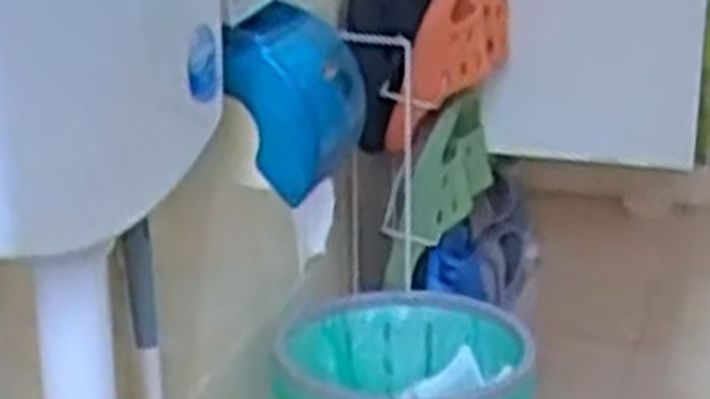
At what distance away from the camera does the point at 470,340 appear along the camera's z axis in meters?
1.447

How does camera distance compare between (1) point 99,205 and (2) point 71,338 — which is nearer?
(2) point 71,338

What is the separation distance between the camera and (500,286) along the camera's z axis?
1.897m

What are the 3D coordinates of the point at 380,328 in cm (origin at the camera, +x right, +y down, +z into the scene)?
(2.7, 13.7, 145.2)

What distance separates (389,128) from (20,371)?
2.383 ft

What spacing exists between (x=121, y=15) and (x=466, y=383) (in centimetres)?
51.5

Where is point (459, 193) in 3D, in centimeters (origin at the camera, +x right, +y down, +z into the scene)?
(12.2, -0.7, 159.3)

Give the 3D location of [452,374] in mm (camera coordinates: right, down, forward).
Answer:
(104, 187, 1453)

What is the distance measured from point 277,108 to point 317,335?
0.378 meters

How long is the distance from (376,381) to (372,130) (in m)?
0.276

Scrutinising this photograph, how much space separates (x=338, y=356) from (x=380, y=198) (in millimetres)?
213

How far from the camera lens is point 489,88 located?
1.647m

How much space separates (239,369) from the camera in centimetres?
140.2

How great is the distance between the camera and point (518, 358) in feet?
4.432

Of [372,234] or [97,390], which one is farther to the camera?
[372,234]

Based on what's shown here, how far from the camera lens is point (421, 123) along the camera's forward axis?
59.55 inches

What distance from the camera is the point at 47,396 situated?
92.9cm

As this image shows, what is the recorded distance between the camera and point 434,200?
1.564 metres

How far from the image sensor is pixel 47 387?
92.4 centimetres

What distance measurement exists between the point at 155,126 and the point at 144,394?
377 millimetres
